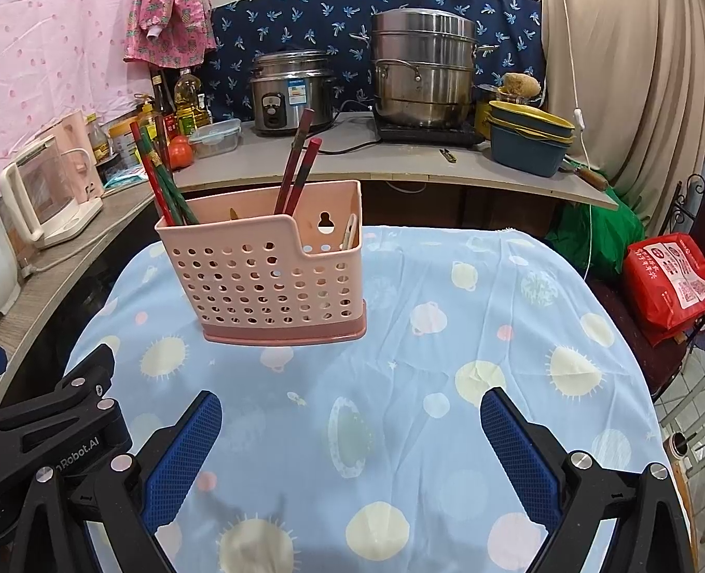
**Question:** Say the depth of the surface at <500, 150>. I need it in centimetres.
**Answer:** Around 65.8cm

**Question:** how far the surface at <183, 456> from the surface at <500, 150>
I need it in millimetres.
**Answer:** Around 802mm

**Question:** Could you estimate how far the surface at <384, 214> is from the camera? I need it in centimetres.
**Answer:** Around 78.4cm

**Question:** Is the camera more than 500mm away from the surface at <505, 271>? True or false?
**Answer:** False

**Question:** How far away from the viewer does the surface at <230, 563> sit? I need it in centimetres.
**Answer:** Around 16.1cm

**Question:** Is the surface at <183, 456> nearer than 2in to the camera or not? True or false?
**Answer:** False

